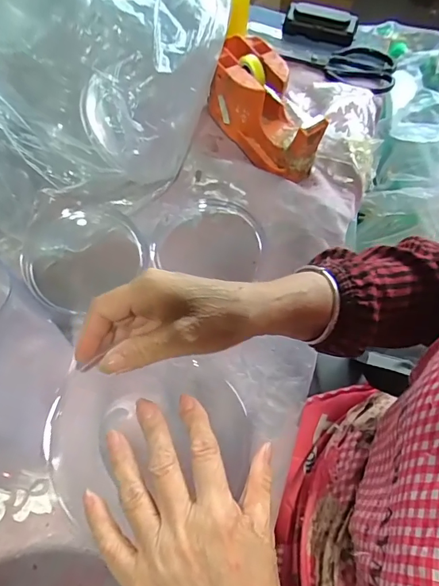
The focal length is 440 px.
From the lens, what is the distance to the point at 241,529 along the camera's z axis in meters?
0.226

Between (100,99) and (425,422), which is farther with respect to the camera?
(100,99)

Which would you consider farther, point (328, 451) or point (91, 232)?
point (91, 232)

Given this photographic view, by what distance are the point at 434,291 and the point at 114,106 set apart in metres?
0.343

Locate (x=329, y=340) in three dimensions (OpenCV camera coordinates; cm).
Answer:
(8.2, 3.6, 32.4)

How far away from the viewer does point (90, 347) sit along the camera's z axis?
28.6cm

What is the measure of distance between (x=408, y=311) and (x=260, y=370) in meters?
0.163

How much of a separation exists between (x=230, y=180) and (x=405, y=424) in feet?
1.166

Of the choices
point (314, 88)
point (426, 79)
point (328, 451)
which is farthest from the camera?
point (426, 79)

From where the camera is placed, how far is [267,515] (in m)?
0.249

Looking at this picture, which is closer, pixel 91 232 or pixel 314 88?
pixel 91 232

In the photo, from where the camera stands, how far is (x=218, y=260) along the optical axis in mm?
501

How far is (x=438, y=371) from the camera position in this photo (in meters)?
0.268

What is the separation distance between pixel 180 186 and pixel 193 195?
2.1 centimetres

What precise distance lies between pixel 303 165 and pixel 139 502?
418 mm

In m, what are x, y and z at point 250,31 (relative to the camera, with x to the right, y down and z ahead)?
(0.048, -0.399, 0.691)

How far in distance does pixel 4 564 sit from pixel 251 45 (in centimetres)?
59.8

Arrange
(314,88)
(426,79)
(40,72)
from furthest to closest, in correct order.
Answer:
(426,79)
(314,88)
(40,72)

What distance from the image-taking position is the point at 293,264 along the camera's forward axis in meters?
0.491

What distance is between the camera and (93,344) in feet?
0.937

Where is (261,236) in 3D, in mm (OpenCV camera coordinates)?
(49, -65, 511)

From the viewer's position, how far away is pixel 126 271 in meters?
0.501

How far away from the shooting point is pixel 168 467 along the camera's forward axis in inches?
9.45
